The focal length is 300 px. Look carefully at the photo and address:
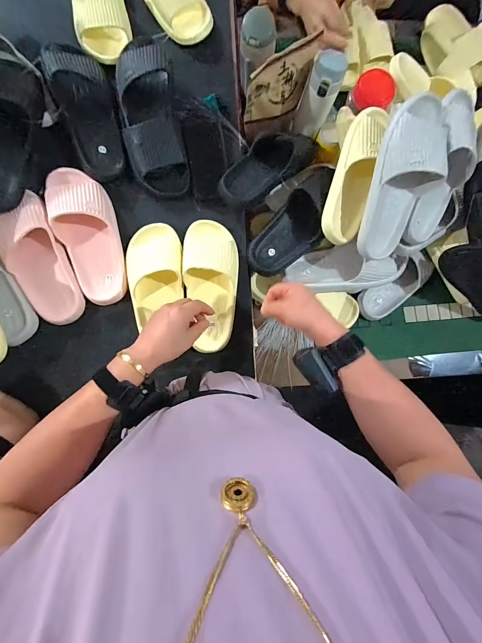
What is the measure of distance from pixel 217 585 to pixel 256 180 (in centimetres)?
59.5

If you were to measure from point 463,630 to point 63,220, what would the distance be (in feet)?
2.115

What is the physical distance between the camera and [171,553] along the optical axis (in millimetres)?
173

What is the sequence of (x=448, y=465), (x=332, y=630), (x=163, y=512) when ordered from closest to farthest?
(x=332, y=630) < (x=163, y=512) < (x=448, y=465)

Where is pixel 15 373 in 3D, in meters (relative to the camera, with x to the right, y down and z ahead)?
(-0.381, 0.088, 0.502)

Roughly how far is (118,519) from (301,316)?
311 millimetres

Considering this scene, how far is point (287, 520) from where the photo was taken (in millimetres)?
192

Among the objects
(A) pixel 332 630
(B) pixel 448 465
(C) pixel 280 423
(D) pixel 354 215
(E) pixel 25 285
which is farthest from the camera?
(D) pixel 354 215

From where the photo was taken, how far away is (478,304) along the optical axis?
697 millimetres

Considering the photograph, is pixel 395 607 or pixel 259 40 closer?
pixel 395 607

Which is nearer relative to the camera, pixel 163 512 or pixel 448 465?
pixel 163 512

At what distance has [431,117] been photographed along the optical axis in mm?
488

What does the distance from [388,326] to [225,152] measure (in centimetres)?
54.7

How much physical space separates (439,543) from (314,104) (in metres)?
0.703

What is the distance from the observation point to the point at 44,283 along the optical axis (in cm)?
52.6

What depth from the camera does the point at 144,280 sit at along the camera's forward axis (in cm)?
54.0

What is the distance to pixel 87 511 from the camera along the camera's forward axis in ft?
0.659

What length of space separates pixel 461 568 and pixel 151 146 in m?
0.693

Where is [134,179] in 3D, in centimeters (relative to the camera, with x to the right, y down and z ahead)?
(-20.5, -27.4, 57.3)

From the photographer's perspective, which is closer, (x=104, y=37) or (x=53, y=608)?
(x=53, y=608)

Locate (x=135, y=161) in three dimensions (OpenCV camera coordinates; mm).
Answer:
(-203, -307, 569)

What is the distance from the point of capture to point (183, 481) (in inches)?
8.56

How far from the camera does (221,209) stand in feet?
1.969
